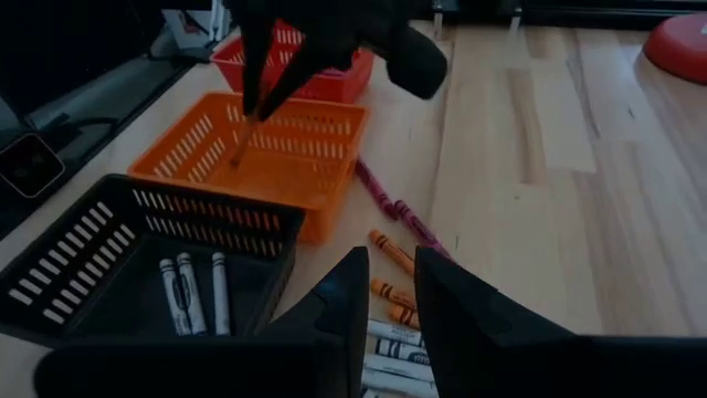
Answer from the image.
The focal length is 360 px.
### What's the camera depth reading for the spot at pixel x=219, y=19?
53.4 cm

### Now find how far the spot at pixel x=494, y=273 is from the spot at pixel x=219, y=19.
52.6 cm

### Compute the depth of the spot at pixel x=81, y=166 in camera coordinates.
34.2 cm

### Tell me how far it is between the spot at pixel x=25, y=369 and the spot at pixel x=277, y=218.
17.7 cm

### What's the distance from my viewpoint to the spot at pixel x=277, y=218?
23.1 cm

### Please estimate how far the spot at pixel x=213, y=242 lies from the spot at pixel x=73, y=327.
9.9 cm

